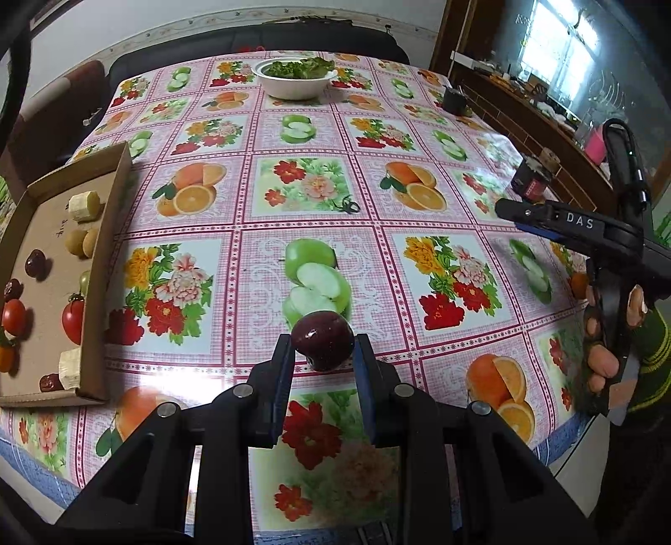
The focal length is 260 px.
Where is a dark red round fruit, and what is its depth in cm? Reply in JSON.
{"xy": [322, 336], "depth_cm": 11.1}
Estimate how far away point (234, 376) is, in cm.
14.6
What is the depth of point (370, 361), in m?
0.10
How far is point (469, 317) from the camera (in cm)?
18.5
